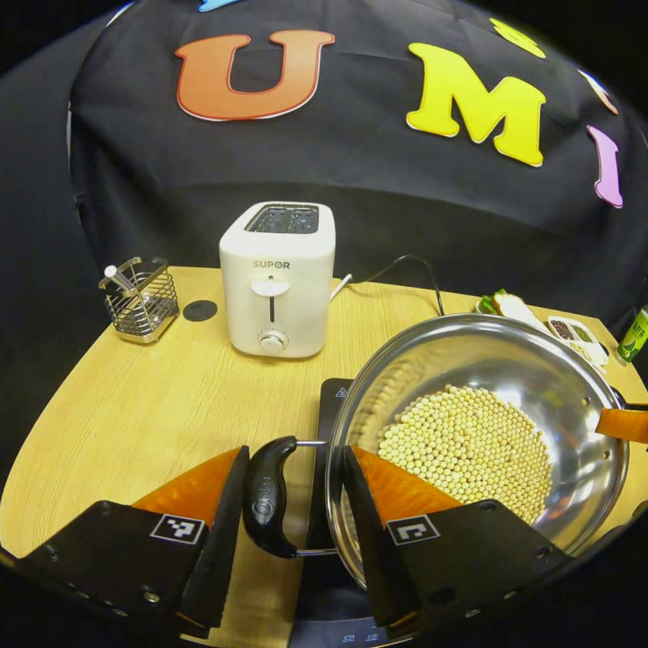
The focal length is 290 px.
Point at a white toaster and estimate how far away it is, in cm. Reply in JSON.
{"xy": [276, 246], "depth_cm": 26.6}
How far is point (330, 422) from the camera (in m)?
0.230
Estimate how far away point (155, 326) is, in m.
0.352
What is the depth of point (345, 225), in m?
0.555
